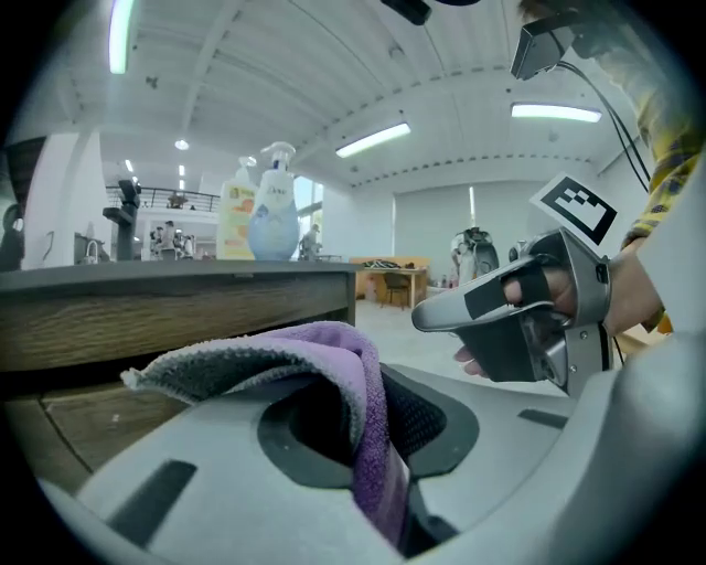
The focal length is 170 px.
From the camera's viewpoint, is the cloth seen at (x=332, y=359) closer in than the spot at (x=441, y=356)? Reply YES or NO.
YES
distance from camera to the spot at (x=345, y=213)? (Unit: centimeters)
437.8 cm from the camera.
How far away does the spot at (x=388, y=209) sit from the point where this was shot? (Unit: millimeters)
3782 mm from the camera.
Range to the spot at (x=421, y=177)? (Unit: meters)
3.228 m.
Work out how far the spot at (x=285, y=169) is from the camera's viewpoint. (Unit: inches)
Close to 8.3 in.
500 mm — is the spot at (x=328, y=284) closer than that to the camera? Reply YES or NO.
YES
